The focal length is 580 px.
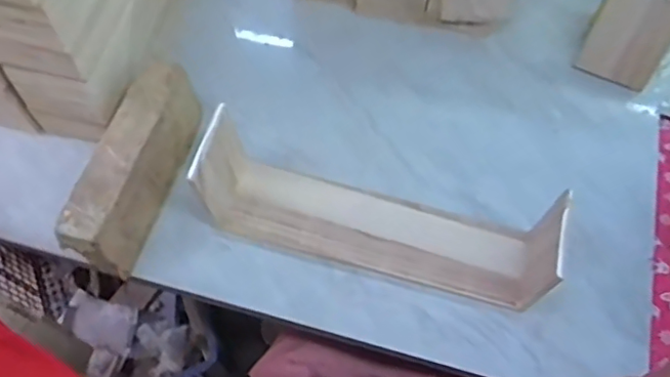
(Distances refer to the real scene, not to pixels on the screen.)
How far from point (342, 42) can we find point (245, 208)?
26.1 cm

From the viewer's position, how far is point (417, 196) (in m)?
0.655

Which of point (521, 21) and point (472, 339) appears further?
point (521, 21)

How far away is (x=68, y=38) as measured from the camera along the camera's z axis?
19.69 inches

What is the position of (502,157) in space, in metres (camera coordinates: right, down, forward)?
(0.194, -0.036, 0.673)

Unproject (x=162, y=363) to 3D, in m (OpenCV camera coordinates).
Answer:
(-0.355, 0.359, 1.195)

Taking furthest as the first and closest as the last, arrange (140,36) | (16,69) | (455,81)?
(455,81) → (140,36) → (16,69)

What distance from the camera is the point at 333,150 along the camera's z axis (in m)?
0.678

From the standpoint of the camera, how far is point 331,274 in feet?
2.014

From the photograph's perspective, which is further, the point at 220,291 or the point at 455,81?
the point at 455,81

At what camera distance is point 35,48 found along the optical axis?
51.5 cm

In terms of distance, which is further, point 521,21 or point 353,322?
point 521,21

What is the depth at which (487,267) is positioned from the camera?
61.5 centimetres

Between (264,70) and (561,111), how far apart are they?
37.1 centimetres

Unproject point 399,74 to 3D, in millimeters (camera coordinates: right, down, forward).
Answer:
(80, -143, 726)

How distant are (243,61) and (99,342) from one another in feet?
2.534

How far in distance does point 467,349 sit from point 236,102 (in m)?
0.383

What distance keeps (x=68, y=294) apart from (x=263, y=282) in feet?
2.821

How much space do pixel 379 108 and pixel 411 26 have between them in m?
0.130

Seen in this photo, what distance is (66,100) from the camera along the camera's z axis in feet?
1.939

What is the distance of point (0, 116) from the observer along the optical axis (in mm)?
654

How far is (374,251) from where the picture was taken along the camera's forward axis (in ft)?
2.048

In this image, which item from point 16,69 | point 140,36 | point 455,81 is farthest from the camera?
point 455,81
